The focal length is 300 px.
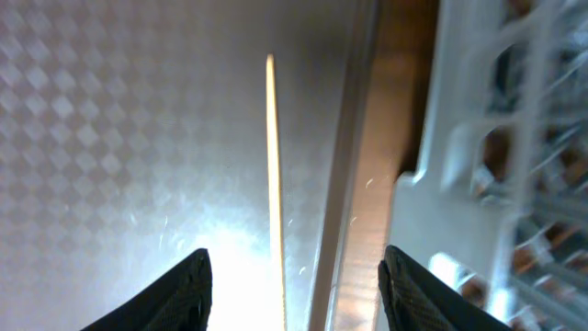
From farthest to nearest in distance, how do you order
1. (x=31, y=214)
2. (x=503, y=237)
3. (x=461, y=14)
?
1. (x=31, y=214)
2. (x=461, y=14)
3. (x=503, y=237)

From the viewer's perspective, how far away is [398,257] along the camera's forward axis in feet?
0.272

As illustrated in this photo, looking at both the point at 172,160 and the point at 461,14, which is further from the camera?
the point at 172,160

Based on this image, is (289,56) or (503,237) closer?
(503,237)

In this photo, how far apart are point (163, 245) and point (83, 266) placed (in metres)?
0.061

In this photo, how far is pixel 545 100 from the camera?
0.384 ft

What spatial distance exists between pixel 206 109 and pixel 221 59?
0.121ft

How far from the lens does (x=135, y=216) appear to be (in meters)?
0.214

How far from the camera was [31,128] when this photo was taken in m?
0.206

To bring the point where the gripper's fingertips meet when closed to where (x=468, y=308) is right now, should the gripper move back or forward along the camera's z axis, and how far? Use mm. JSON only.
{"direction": "back", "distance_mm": 36}

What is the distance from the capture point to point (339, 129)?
0.703ft

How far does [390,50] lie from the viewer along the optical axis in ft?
0.690

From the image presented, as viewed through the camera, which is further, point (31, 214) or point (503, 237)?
point (31, 214)

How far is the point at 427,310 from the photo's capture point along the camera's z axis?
0.064m

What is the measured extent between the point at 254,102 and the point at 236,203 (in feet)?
0.242

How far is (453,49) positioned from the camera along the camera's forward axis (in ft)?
0.586

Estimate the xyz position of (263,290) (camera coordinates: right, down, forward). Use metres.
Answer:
(-0.021, 0.094, 0.223)

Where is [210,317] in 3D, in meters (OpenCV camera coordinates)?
(-0.060, 0.115, 0.223)

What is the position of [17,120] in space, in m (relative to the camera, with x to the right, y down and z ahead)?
(-0.190, -0.030, 0.205)

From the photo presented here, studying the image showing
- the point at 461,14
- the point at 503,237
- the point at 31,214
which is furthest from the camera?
the point at 31,214

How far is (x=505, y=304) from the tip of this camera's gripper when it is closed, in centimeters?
10.0

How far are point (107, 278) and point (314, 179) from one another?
0.168 meters

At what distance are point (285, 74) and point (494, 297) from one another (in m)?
0.173

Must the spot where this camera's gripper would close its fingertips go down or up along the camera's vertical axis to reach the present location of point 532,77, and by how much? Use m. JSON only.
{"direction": "up", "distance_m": 0.069}

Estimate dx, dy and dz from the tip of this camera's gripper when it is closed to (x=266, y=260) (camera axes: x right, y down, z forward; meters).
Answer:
(-0.018, 0.037, 0.126)

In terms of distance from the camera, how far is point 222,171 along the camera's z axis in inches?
8.42

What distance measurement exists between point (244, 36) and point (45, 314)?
0.249 meters
